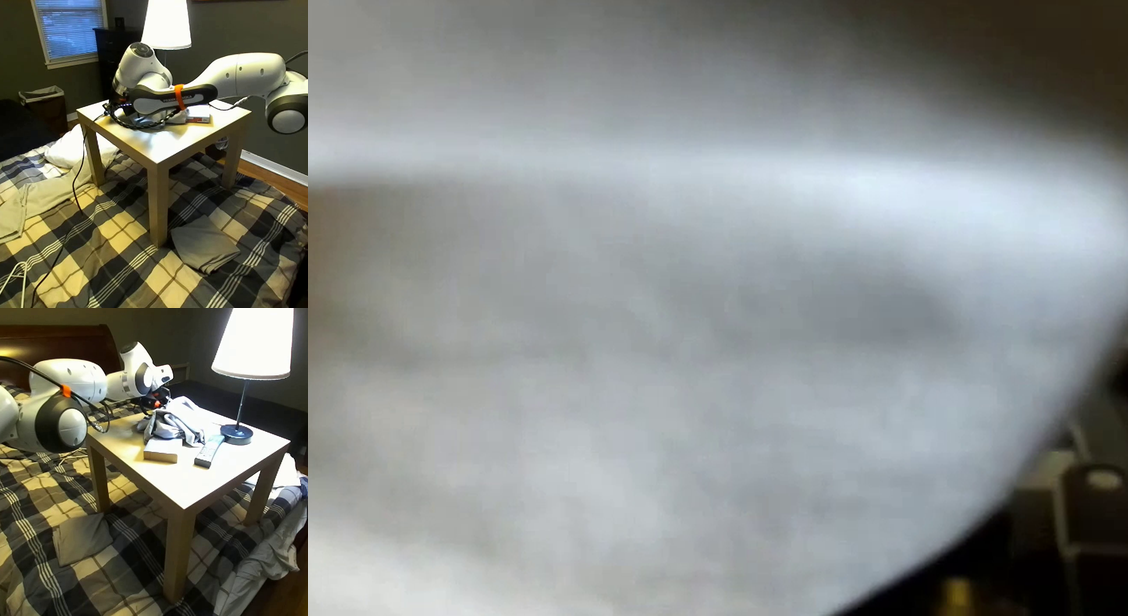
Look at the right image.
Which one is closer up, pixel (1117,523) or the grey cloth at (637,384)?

the grey cloth at (637,384)

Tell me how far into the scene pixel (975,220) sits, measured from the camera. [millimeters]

52 millimeters

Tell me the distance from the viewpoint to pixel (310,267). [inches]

2.1 inches

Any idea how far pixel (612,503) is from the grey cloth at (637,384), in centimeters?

0.9 centimeters

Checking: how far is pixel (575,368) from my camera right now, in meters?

0.059 meters

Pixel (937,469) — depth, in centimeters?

6.7 centimeters

